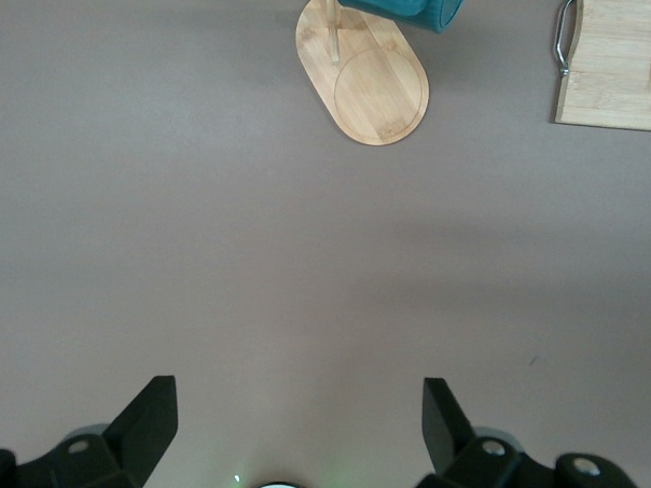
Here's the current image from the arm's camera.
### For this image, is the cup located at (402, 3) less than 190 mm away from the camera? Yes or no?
no

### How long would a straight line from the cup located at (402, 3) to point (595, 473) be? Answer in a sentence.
The distance is about 324 mm.

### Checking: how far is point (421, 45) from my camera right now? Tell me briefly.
Roughly 567 mm from the viewpoint.

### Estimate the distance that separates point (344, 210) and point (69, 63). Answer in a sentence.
I get 435 mm.

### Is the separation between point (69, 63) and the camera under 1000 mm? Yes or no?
yes

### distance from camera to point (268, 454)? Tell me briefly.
Somewhere near 685 mm.

